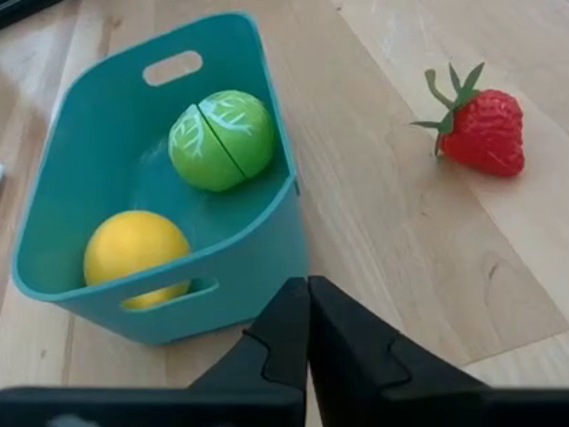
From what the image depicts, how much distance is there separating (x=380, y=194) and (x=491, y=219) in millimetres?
46

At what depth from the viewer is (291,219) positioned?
0.143 metres

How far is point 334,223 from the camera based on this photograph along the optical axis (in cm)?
19.7

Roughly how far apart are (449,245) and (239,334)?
0.089m

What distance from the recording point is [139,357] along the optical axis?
182 mm

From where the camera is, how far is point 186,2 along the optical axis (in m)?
0.409

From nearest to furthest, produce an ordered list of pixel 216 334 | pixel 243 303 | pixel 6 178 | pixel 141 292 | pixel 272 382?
1. pixel 272 382
2. pixel 141 292
3. pixel 243 303
4. pixel 216 334
5. pixel 6 178

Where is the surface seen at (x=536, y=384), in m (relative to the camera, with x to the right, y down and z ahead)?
(0.076, 0.052, 0.137)

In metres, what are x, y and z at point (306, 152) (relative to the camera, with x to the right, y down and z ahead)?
(0.011, -0.032, 0.233)

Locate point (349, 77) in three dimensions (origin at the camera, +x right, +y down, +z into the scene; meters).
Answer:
(0.037, -0.079, 0.262)

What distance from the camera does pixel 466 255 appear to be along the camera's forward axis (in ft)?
0.558

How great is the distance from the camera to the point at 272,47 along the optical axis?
0.310 meters

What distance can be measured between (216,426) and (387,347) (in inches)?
1.60

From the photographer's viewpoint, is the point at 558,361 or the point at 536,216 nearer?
the point at 558,361

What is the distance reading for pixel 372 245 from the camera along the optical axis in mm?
184

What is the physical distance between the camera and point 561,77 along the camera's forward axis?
21.4cm

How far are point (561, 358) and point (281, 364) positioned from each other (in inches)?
4.61

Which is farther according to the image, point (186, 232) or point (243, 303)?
point (186, 232)

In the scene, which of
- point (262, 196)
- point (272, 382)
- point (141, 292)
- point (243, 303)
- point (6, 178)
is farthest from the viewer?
point (6, 178)

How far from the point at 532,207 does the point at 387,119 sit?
0.273ft

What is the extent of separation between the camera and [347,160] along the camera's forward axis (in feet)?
0.719

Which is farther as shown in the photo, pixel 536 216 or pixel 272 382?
pixel 536 216

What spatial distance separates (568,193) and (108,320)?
0.579ft
